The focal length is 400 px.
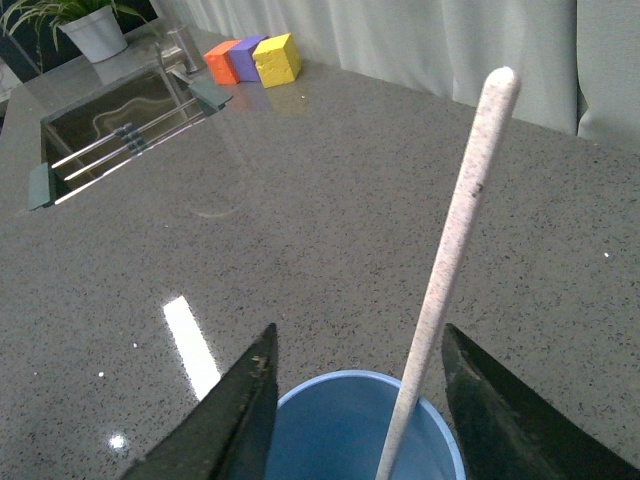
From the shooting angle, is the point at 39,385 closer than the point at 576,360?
No

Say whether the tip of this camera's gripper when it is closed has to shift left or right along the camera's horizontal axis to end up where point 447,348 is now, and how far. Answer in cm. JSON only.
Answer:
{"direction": "right", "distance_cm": 2.3}

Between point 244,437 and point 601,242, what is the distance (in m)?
0.30

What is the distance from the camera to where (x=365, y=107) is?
537 mm

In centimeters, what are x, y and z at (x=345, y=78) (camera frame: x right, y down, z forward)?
(3.9, -26.2, 62.4)

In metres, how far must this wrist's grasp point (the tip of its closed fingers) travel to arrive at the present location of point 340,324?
0.21

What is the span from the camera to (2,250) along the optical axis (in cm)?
58.8

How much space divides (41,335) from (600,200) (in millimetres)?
538

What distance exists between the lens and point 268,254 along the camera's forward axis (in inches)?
15.27

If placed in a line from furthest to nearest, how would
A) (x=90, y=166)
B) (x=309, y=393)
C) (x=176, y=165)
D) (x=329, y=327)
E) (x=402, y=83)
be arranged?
(x=90, y=166), (x=176, y=165), (x=402, y=83), (x=329, y=327), (x=309, y=393)

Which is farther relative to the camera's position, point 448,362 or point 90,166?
point 90,166

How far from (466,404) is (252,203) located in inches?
15.77

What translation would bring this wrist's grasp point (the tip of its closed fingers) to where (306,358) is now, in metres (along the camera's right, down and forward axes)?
(-0.018, 0.061, 0.191)

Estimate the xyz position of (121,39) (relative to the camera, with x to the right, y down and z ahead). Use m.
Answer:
(-0.682, -0.705, 1.353)

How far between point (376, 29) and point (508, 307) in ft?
1.41

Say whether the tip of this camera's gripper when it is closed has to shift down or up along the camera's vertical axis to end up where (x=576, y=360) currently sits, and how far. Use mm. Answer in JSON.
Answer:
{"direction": "down", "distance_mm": 46}

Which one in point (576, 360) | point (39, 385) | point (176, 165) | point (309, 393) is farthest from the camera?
point (176, 165)

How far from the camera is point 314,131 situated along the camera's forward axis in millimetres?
538

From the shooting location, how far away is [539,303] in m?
0.27

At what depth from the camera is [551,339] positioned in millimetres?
246

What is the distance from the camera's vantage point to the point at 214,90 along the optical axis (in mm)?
779

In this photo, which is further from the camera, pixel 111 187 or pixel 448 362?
pixel 111 187

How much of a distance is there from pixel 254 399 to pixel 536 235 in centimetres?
29.5

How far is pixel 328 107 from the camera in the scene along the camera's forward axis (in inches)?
22.60

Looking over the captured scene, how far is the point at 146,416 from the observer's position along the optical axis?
0.30 metres

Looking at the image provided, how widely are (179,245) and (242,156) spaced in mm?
170

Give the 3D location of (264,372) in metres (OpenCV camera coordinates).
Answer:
(-0.011, 0.026, 0.079)
